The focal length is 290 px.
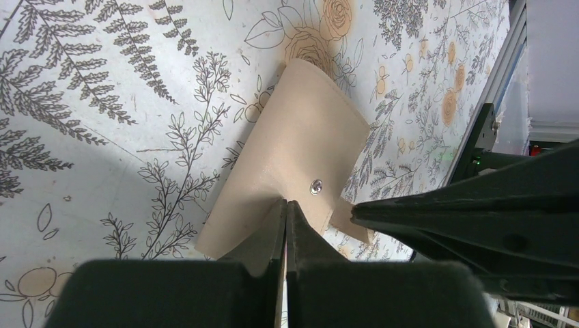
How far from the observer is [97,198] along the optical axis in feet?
0.350

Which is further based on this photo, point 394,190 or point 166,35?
point 394,190

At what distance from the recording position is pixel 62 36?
0.306 feet

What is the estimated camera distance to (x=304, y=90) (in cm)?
14.7

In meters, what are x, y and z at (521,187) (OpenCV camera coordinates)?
(0.103, 0.009, 0.130)

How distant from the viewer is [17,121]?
0.089 metres

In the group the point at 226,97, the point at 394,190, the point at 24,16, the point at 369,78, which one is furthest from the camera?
the point at 394,190

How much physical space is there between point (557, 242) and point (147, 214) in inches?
6.50

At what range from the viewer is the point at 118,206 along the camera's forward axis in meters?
0.112

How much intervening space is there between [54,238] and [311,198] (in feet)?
0.369

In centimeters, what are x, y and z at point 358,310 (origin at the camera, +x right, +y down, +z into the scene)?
(0.7, 1.5, 3.0)

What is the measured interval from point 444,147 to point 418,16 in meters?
0.146

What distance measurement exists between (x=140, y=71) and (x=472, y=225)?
6.24 inches

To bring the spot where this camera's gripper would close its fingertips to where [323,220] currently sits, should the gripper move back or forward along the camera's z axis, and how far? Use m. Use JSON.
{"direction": "forward", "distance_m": 0.024}

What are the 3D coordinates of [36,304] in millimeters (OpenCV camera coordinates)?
(-87, 47, 99)

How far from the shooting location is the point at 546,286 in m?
0.137

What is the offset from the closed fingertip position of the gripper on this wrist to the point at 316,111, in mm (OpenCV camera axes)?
(15, -48, 4)

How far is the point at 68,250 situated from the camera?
0.337 feet

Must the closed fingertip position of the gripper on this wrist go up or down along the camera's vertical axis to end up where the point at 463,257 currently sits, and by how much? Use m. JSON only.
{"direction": "down", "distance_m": 0.031}

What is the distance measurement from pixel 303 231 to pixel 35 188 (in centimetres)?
8.9

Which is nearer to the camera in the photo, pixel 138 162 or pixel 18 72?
pixel 18 72

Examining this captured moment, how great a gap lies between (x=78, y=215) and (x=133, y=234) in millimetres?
21

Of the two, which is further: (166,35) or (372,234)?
(372,234)

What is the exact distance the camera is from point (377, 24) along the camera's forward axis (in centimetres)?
20.8

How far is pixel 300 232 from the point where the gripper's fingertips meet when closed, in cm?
5.2

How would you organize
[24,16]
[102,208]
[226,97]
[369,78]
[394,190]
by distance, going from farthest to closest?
[394,190] > [369,78] > [226,97] > [102,208] > [24,16]

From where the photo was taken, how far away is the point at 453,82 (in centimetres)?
31.8
